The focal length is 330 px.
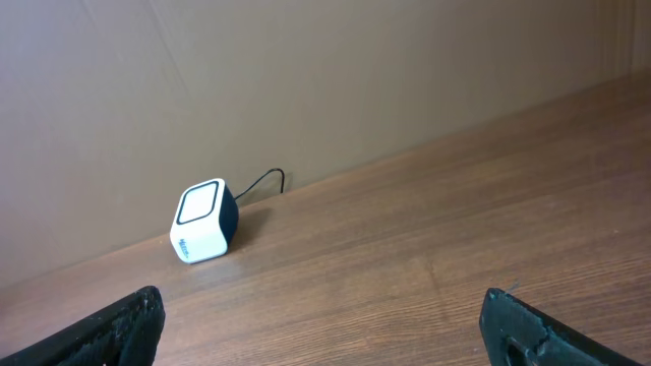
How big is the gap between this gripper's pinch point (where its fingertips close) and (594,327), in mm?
255

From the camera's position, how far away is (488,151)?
1.655ft

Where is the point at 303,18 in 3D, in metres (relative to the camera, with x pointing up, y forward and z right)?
(0.262, 0.528, -0.030)

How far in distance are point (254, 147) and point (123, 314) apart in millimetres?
562

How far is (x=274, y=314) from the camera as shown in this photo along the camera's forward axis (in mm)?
367

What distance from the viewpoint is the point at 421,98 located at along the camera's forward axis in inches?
22.89

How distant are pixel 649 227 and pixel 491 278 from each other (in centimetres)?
14.4

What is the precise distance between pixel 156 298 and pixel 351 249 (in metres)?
0.340

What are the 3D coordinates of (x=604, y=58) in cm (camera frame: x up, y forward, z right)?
(20.8, 55.0, 47.5)

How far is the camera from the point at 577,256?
0.959 ft

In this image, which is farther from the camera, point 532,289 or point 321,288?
point 321,288

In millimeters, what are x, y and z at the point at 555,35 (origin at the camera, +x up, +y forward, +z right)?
(241, 536, 383)

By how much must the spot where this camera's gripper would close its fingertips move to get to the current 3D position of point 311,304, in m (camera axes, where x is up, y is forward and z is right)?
(-0.099, 0.264, -0.011)

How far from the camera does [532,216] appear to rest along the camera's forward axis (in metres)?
0.354

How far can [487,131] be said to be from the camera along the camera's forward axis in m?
0.563

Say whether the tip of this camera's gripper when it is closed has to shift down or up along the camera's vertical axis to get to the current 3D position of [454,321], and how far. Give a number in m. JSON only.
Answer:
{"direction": "down", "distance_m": 0.085}

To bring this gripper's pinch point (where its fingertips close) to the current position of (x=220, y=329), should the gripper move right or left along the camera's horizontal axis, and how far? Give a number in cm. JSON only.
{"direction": "left", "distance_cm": 11.7}

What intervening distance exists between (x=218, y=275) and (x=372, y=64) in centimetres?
41.7

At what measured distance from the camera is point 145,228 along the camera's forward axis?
70.0 cm

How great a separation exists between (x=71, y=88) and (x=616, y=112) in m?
0.876

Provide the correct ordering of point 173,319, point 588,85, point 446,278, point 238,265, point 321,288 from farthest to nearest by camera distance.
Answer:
point 588,85 → point 238,265 → point 173,319 → point 321,288 → point 446,278

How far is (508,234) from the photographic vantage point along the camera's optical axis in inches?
13.59

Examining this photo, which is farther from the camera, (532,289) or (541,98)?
(541,98)

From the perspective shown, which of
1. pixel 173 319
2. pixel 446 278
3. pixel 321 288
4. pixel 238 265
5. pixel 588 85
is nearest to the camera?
pixel 446 278

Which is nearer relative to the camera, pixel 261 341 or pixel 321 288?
pixel 261 341

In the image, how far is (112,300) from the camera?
0.526m

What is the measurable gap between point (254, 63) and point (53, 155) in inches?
17.21
